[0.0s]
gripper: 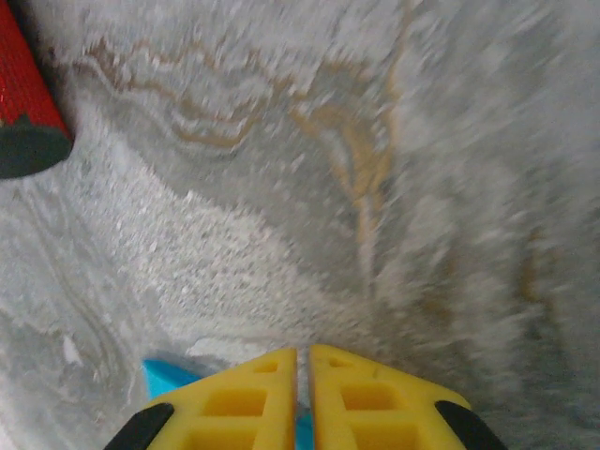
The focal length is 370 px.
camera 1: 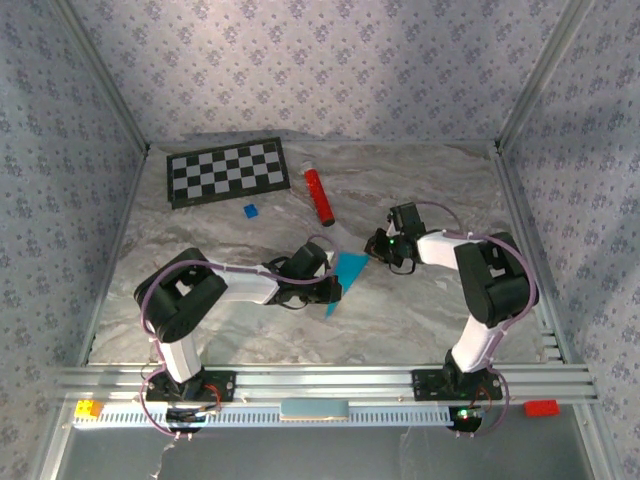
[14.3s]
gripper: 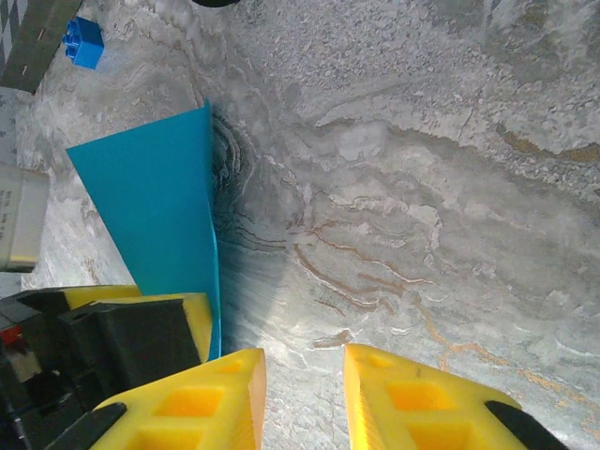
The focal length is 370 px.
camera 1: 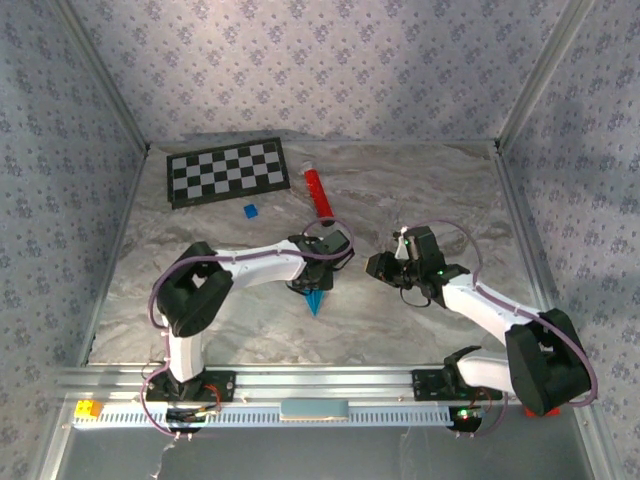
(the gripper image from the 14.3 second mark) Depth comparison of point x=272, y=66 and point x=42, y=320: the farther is point x=272, y=66.
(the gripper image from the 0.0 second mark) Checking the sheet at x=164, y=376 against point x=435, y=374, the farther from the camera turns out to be the sheet at x=164, y=376.
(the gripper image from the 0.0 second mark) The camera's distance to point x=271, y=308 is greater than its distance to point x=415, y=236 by 2.8 centimetres.
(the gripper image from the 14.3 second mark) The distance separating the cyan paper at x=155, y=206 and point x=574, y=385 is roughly 20.8 centimetres.
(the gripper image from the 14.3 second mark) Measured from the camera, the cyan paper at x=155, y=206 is 21.5 centimetres away.
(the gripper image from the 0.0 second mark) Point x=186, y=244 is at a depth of 11.9 centimetres.
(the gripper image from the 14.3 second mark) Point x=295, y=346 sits 19.0 centimetres from the camera.
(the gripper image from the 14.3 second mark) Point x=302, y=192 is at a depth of 18.4 centimetres.
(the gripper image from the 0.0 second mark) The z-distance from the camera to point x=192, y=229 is 11.5 centimetres.
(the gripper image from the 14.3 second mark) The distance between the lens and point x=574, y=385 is 11.2 centimetres.
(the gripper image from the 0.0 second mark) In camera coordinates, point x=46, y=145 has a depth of 14.0 centimetres.
